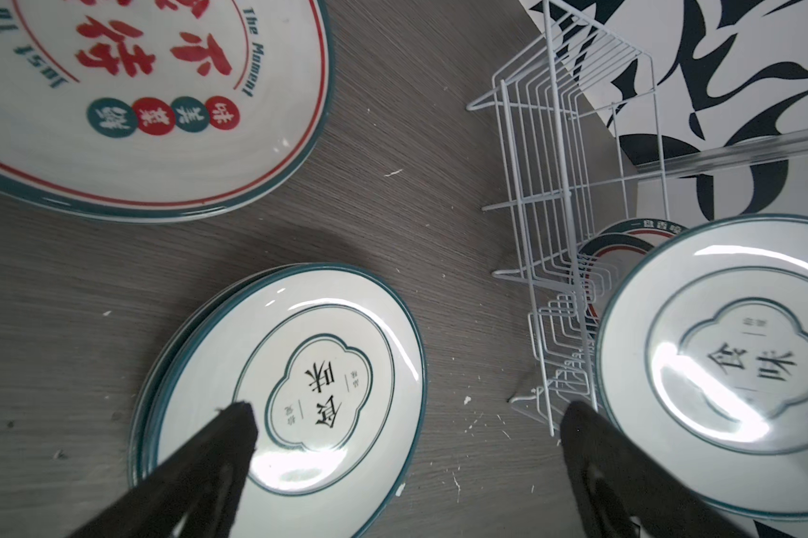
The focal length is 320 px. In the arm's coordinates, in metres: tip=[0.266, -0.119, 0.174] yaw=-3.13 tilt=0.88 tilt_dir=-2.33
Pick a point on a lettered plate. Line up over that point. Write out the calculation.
Lettered plate: pixel (311, 348)
Spot straight below the gripper: (269, 353)
Offset right in the image ≈ 0.027 m
Offset up in the image ≈ -0.001 m
Image right, in the arm's axes = (cos(yaw), sin(yaw)) = (cos(-3.13), sin(-3.13)) = (-1.000, -0.012)
Image up, in the arm's axes = (-sin(yaw), cos(yaw)) = (0.012, -1.000)
Move = offset right × image right + offset up × image up = 0.027 × (-1.000, -0.012) + (-0.001) × (0.012, -1.000) = (-0.027, 0.001) m
New position = tip + move = (0.266, -0.119) + (-0.027, 0.001) = (0.239, -0.118) m
Distance to move = √((-0.027)² + 0.001²) = 0.027 m
Already lined up (within 0.02 m)? 0.027 ≥ 0.02, so no
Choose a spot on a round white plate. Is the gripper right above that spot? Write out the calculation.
Round white plate: pixel (133, 92)
Spot straight below the gripper: (269, 353)
Offset right in the image ≈ -0.071 m
Offset up in the image ≈ 0.128 m
Image right, in the arm's axes = (cos(yaw), sin(yaw)) = (cos(-3.13), sin(-3.13)) = (-1.000, -0.012)
Image up, in the arm's axes = (-sin(yaw), cos(yaw)) = (0.012, -1.000)
Move = offset right × image right + offset up × image up = -0.071 × (-1.000, -0.012) + 0.128 × (0.012, -1.000) = (0.073, -0.127) m
New position = tip + move = (0.266, -0.119) + (0.073, -0.127) = (0.339, -0.246) m
Distance to move = √(0.073² + (-0.127)²) = 0.146 m
Lined up (within 0.02 m)? 0.146 ≥ 0.02, so no
